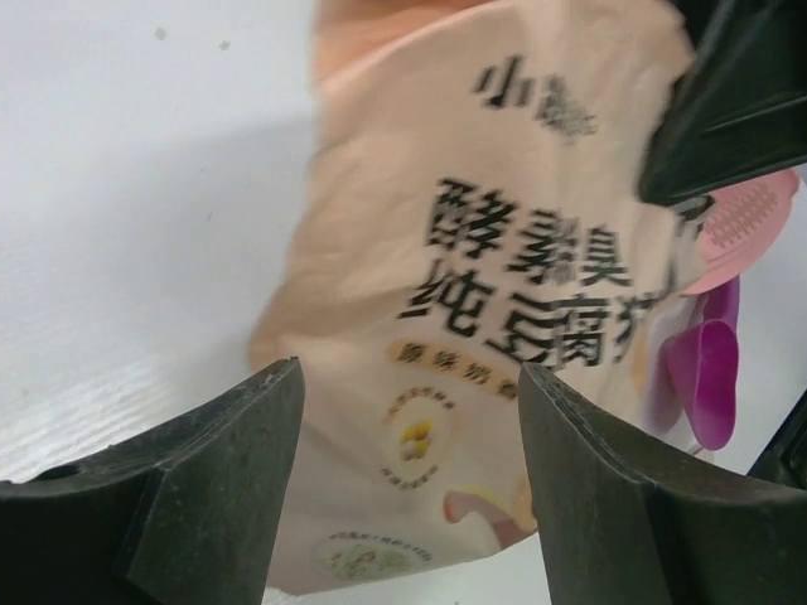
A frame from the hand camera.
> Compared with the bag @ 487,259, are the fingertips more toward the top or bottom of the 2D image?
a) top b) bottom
b
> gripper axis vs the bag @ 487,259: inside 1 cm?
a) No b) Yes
a
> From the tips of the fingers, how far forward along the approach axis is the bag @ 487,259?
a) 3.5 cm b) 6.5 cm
a
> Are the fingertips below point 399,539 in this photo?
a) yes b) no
b
